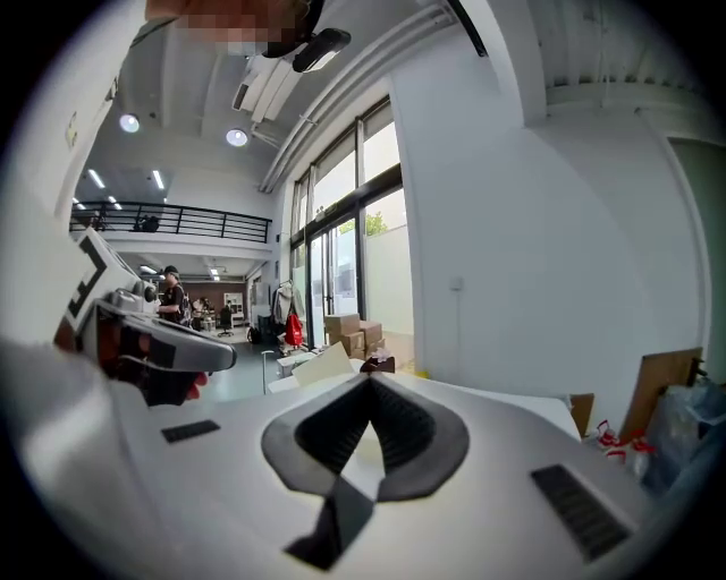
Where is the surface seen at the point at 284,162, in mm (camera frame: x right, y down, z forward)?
(-2248, -3374, 3729)

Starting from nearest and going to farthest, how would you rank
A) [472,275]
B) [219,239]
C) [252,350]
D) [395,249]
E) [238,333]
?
1. [472,275]
2. [395,249]
3. [252,350]
4. [219,239]
5. [238,333]

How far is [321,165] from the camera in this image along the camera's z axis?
11.433 feet

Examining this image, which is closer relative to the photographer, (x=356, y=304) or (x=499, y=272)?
(x=499, y=272)

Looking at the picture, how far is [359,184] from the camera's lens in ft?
7.74

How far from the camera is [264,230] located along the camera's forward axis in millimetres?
4654

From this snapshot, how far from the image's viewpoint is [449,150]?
3.743 ft

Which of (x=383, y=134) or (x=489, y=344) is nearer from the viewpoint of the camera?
(x=489, y=344)

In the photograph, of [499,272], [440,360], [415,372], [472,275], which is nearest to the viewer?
[499,272]

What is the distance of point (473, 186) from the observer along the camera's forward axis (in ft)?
3.42

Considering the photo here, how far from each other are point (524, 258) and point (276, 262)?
15.633 feet

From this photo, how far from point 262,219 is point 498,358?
6074 mm

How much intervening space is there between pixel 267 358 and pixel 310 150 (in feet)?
15.31

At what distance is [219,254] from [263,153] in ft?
10.93

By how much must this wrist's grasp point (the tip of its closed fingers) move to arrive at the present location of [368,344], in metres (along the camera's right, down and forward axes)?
(0.008, 0.495, 1.497)

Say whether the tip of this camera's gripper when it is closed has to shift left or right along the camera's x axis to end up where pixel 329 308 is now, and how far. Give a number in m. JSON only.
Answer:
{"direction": "left", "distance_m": 0.624}

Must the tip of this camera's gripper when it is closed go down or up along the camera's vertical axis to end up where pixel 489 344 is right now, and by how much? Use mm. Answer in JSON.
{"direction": "down", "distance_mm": 328}

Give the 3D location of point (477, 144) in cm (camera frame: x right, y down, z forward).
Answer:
(85.8, -113.6, 97.7)

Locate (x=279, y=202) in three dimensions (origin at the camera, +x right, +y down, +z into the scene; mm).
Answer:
(-2594, -2528, 4411)

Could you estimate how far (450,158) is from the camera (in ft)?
3.75

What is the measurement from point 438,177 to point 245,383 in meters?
3.44

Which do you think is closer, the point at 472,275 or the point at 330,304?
the point at 472,275

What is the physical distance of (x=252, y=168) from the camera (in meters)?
4.13

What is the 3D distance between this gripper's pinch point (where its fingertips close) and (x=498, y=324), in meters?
1.21

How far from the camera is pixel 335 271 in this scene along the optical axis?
9.032 feet

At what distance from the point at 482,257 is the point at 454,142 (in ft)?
3.42

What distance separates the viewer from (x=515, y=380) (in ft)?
2.71
